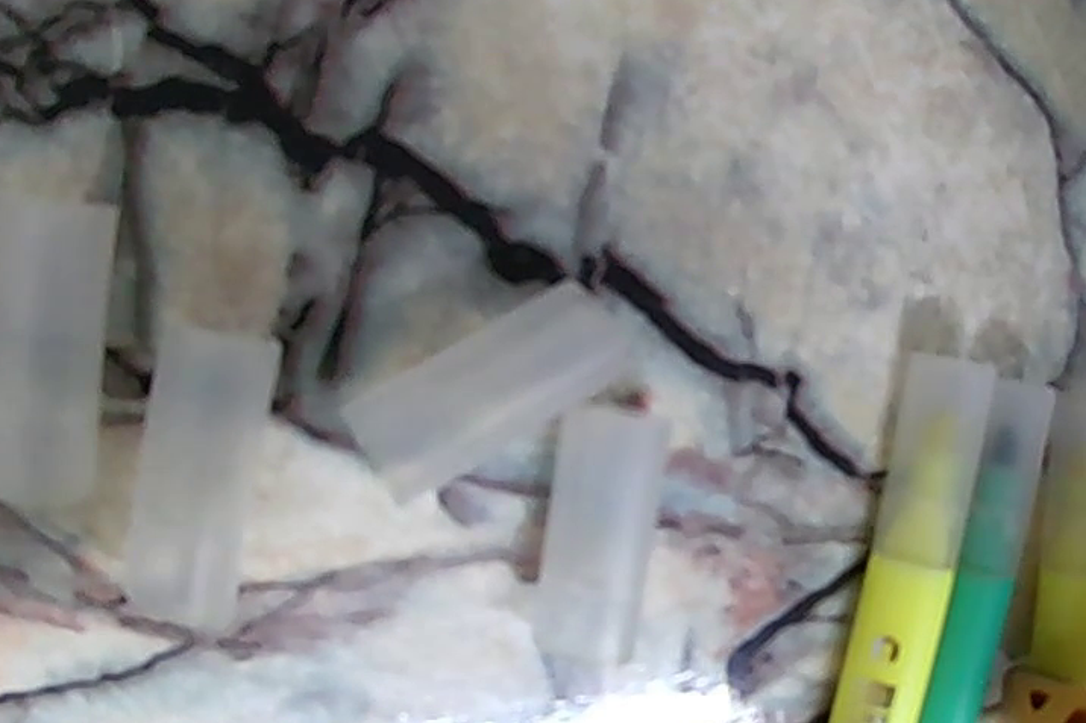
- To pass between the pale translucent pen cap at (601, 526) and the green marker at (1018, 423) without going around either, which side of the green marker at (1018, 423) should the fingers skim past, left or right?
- Left
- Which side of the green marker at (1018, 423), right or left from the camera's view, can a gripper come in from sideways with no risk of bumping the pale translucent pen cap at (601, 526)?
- Right
